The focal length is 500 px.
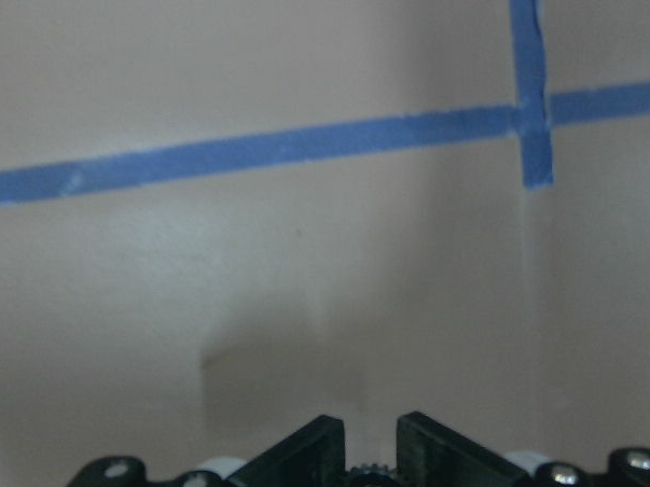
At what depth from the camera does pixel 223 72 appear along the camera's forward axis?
0.480ft

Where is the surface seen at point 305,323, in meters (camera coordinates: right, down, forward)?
(-0.006, 0.026, 0.159)

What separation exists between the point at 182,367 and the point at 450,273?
0.296 feet

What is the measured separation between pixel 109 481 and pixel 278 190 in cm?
8.7

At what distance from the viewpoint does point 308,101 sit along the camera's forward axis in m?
0.149

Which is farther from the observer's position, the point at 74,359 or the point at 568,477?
the point at 74,359

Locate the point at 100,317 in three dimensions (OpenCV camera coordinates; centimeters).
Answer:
(-6.9, 2.3, 15.5)

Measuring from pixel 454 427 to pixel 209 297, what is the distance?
91 mm

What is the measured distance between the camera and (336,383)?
163mm

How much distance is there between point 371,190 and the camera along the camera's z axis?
0.505 ft

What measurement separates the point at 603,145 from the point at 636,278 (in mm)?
45

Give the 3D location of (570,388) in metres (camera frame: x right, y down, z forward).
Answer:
(0.083, 0.049, 0.168)

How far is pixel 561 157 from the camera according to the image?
156mm

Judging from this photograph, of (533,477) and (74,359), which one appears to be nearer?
(533,477)

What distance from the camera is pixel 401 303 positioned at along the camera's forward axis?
0.525ft

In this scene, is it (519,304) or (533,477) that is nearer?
(533,477)

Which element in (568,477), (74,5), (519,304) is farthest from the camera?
(519,304)

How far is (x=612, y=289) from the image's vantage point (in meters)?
0.163

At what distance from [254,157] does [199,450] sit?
0.317ft

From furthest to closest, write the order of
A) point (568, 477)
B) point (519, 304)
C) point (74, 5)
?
point (519, 304), point (74, 5), point (568, 477)

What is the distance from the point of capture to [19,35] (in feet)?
0.464

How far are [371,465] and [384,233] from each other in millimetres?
68

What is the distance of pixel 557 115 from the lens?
0.154 m
